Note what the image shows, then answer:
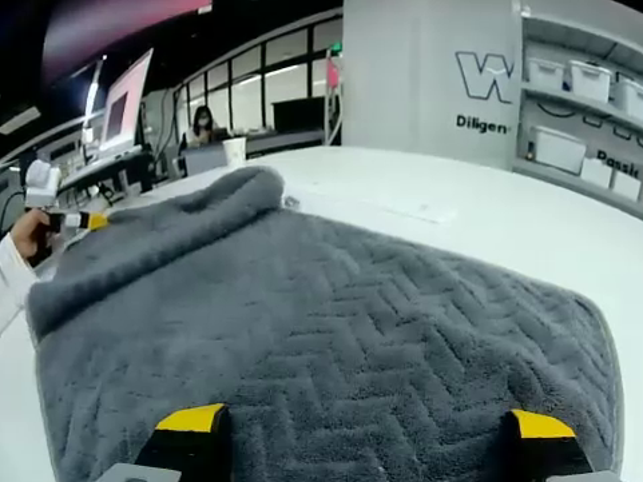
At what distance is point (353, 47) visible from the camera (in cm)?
237.2

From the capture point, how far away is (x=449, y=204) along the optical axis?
0.381m

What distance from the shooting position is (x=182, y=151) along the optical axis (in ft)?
9.650

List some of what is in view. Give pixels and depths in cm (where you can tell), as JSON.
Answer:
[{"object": "ridge", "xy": [155, 239]}, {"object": "grey herringbone towel", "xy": [354, 341], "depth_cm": 14.8}]

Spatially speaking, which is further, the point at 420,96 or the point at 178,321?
the point at 420,96

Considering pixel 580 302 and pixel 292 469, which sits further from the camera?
pixel 580 302

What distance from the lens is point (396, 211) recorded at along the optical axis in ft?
1.146

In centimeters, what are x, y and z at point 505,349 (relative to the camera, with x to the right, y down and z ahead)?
(10.2, 5.8, 12.5)

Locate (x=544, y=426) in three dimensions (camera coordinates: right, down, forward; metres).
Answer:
(0.080, 0.064, 0.061)

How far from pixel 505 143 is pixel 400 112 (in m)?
1.016

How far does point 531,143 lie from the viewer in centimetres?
161.5

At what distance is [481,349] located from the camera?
12.9 cm

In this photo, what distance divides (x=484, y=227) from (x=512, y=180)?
0.437 meters

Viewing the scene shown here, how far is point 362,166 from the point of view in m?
0.675

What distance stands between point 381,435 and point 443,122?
271.0 cm

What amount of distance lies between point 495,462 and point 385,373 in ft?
0.229

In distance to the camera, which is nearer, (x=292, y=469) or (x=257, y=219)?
(x=292, y=469)

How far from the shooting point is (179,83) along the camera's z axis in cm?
564.4
